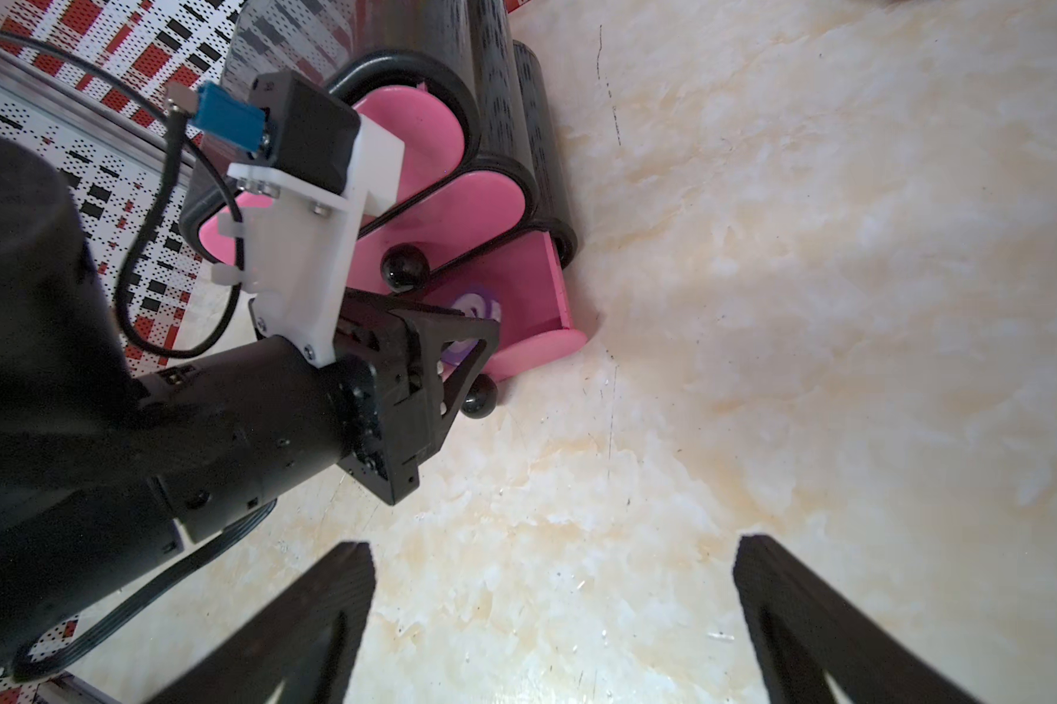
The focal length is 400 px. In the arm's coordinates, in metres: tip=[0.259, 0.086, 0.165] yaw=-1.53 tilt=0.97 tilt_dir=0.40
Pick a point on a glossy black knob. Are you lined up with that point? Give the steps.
Glossy black knob: at (405, 270)
Going straight down, the gripper lands at: (681, 550)
Gap right in the picture: about -0.134 m
Gap up in the picture: about 0.154 m
Picture right, in the arm's axes = (cos(yaw), sin(yaw)) = (cos(-1.53), sin(-1.53)) = (0.041, -0.999)
Picture up, in the arm's axes = (-sin(yaw), cos(yaw)) = (0.999, 0.041)
Move = gap right * picture right + gap up * picture up = -0.134 * (0.041, -0.999) + 0.154 * (0.999, 0.041) = (0.148, 0.140) m
Goal = tip + move = (0.259, 0.086) + (0.148, 0.140) = (0.407, 0.226) m
Length of the move = sqrt(0.148^2 + 0.140^2) = 0.204 m
Lined up (within 0.02 m)? 0.204 >= 0.02, so no
